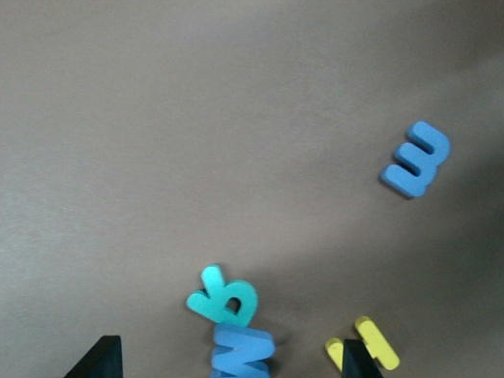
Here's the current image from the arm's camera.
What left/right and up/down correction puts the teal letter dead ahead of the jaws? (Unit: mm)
7 mm left, 16 mm up
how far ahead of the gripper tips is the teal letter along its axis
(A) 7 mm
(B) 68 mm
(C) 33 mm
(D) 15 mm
C
